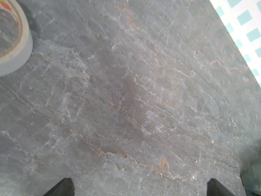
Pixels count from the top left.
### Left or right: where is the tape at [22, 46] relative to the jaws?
left

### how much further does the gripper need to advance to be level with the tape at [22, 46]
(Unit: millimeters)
92

